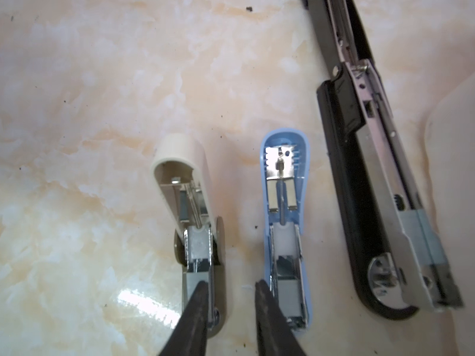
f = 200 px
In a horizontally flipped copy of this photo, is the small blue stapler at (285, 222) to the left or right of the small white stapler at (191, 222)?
left
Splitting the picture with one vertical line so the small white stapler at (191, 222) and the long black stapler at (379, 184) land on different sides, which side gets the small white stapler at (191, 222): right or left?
left
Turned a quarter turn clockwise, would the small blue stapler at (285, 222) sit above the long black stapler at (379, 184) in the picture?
yes
